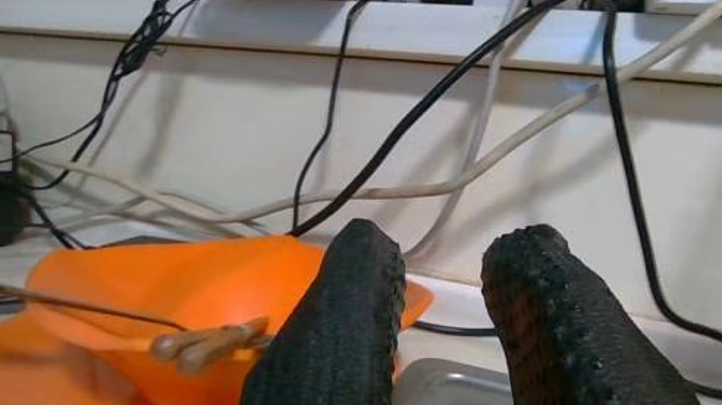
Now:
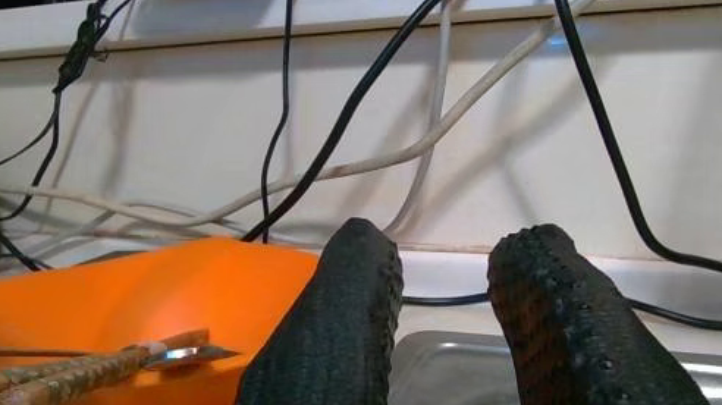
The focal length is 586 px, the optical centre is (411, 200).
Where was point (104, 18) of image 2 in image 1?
[169, 15]
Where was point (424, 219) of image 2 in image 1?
[445, 249]
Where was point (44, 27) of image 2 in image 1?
[107, 13]
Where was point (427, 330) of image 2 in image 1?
[436, 358]
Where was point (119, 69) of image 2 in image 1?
[172, 63]
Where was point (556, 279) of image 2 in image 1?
on the gripper
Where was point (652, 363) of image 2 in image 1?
on the gripper
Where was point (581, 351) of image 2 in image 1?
on the gripper
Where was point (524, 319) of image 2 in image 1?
on the gripper
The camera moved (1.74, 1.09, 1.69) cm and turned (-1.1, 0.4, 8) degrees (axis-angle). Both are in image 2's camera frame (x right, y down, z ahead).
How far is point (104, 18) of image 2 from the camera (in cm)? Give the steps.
Same point in image 1: (169, 15)
Lens distortion: small
Without the rotation = (169, 15) rotated by (1.1, -0.4, -8) degrees = (138, 38)
Shift in x = 138 − 104 = 34 px
Pixels from centre = 138 − 411 = -273 px
Depth = (focal length × move right − pixels from centre × move ahead) / shift = (586 × 1.74 − (-273) × 1.69) / 34 = (1019.64 − (-461.37)) / 34 = 1481.01 / 34 = 43.6 cm
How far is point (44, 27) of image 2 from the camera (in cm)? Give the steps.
Same point in image 1: (107, 13)
Lens distortion: small
Without the rotation = (107, 13) rotated by (1.1, -0.4, -8) degrees = (76, 45)
Shift in x = 76 − 44 = 32 px
Pixels from centre = 76 − 411 = -335 px
Depth = (focal length × move right − pixels from centre × move ahead) / shift = (586 × 1.74 − (-335) × 1.69) / 32 = (1019.64 − (-566.15)) / 32 = 1585.79 / 32 = 49.6 cm
